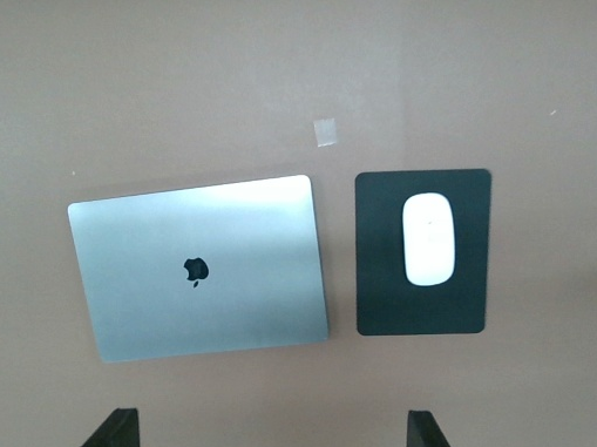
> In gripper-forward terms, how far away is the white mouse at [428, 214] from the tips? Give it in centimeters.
Approx. 39.5 cm.
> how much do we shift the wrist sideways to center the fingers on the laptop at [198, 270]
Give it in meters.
Left 0.120 m.
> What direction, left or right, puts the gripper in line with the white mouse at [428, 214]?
Right.
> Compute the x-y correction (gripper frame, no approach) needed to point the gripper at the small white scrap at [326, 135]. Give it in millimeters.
Right 38 mm / up 163 mm.
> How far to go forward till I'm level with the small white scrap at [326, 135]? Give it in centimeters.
Approx. 39.1 cm.
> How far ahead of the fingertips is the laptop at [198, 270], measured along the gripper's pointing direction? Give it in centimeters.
Approx. 40.3 cm.
